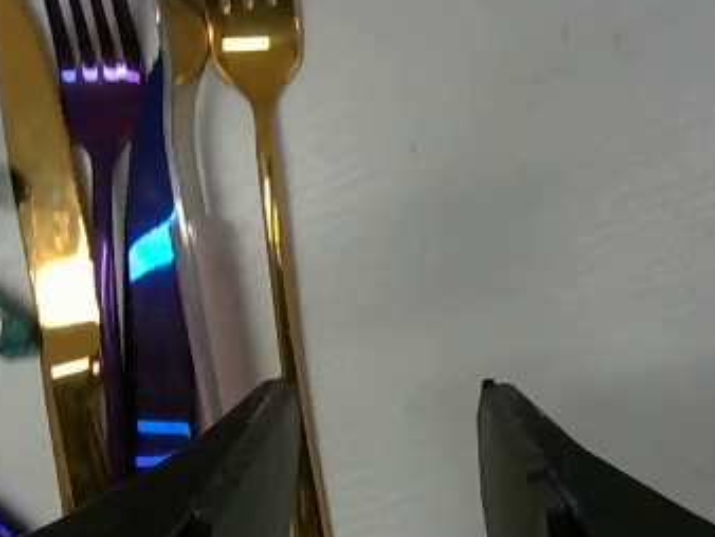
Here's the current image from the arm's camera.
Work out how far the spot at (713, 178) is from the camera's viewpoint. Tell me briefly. Roughly 194 mm from the viewpoint.
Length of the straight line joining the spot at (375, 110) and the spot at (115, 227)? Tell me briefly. About 74 mm.
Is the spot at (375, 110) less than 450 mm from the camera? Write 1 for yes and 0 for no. 1
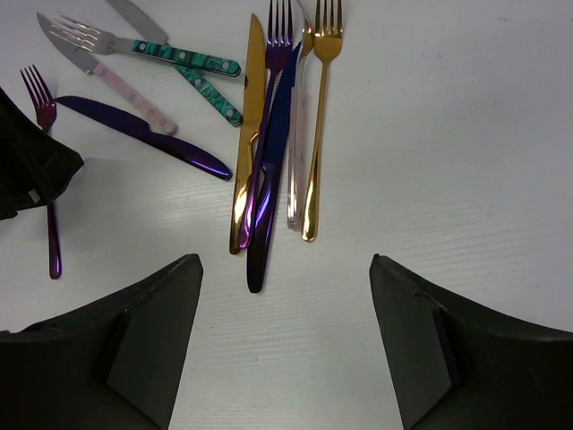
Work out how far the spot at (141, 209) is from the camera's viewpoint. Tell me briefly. Roughly 310 mm from the viewpoint.
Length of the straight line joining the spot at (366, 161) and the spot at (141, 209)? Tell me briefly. About 196 mm.
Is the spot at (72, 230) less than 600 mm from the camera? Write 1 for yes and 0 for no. 1
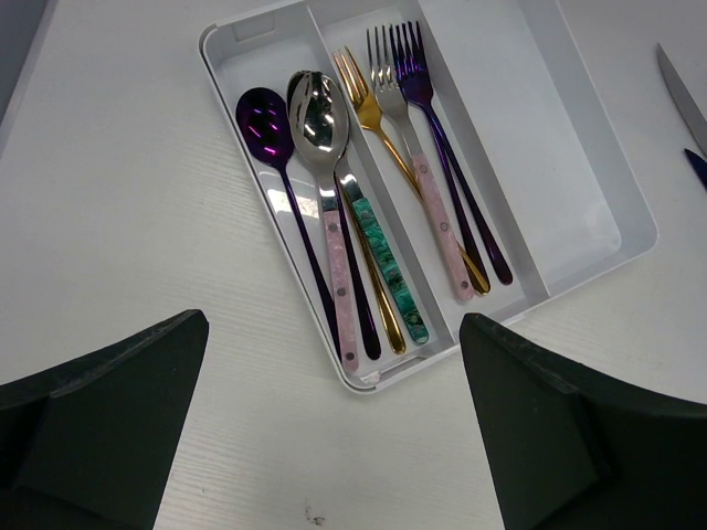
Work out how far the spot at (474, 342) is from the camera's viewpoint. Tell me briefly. Roughly 135 mm from the viewpoint.
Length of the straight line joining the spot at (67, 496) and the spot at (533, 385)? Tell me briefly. About 93 mm.
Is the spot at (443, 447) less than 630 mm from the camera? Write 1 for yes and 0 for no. 1
